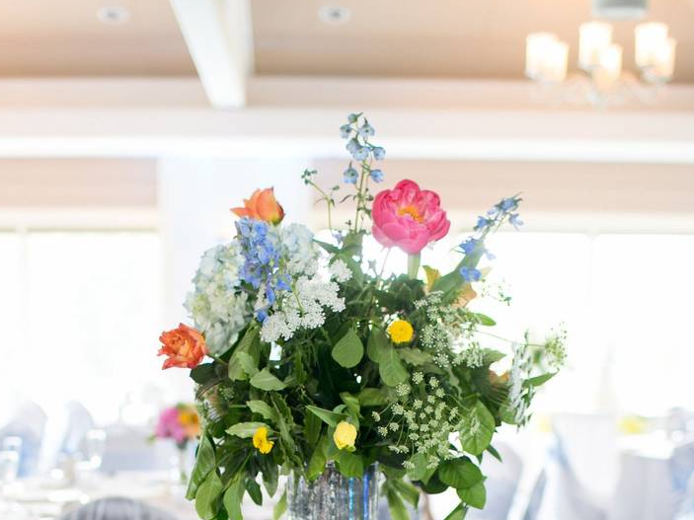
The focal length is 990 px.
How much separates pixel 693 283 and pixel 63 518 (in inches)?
279

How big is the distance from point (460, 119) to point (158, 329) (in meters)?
3.33

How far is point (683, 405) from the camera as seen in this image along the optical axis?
28.8ft

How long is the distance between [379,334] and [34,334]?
7.79 m

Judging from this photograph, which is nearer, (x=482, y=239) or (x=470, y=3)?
(x=482, y=239)

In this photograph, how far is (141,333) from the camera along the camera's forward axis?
8.71m

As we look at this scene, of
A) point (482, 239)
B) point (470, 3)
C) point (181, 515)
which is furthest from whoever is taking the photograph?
point (470, 3)

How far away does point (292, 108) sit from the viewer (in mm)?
7179

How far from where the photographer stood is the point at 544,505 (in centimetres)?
608

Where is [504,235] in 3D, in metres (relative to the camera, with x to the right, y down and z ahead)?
(1.27, -0.20, 8.04)

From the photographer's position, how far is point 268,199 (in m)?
1.48

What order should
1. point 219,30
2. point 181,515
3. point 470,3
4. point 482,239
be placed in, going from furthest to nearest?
point 470,3
point 219,30
point 181,515
point 482,239

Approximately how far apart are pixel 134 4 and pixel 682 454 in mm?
4377

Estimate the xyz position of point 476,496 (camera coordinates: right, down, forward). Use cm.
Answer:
(19, 34, 144)

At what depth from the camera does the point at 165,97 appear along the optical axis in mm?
7244

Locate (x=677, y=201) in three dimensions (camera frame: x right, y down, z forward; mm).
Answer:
(2819, -496, 8556)

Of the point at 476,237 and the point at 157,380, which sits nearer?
the point at 476,237

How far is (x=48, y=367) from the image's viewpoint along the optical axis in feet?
28.4

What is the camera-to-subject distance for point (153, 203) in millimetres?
8371

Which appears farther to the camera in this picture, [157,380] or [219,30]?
[157,380]

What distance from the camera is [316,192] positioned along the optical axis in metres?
8.08

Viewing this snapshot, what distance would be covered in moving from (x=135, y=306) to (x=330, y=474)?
24.6 feet

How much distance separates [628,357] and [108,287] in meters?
4.70
